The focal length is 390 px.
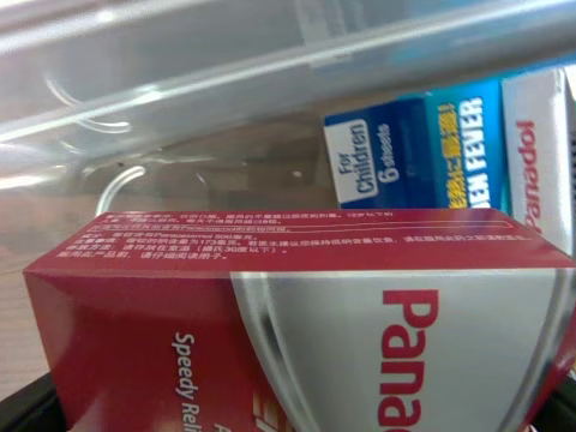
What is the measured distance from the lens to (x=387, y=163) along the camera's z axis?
12.9 cm

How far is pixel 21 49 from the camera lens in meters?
0.132

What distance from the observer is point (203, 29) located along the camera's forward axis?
0.432ft

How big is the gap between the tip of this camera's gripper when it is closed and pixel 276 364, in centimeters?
3.7

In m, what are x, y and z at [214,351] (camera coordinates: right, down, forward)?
(-0.011, 0.021, 0.060)

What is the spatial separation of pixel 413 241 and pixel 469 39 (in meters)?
0.104

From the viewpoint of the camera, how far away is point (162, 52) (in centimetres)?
13.3

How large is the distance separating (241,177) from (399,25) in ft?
0.246

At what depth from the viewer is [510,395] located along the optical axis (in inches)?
2.36

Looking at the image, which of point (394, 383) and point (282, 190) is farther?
point (282, 190)

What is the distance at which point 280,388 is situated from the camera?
0.061 meters

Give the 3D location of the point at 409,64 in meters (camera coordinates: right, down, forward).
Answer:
(0.042, -0.053, 0.134)

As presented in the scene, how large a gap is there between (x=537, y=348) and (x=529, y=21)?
12.4 cm

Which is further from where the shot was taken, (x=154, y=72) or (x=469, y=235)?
(x=154, y=72)

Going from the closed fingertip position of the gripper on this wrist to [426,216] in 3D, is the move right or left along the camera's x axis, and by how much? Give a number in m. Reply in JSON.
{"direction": "right", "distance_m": 0.027}

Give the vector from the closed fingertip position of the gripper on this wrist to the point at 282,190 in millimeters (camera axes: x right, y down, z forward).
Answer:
(-1, -43, 46)

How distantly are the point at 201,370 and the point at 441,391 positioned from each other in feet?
0.123

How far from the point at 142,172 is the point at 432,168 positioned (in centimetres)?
9.7

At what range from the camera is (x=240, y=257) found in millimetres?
61

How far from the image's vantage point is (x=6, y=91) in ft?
0.439

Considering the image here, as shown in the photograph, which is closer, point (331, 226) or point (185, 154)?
point (331, 226)

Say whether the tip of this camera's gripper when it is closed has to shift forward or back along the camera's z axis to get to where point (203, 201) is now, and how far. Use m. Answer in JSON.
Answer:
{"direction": "forward", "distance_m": 0.046}

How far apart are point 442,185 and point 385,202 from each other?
0.026m

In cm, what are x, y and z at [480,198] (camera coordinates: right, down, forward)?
(5.4, -0.5, 10.9)

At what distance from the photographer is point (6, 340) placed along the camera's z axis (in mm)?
149
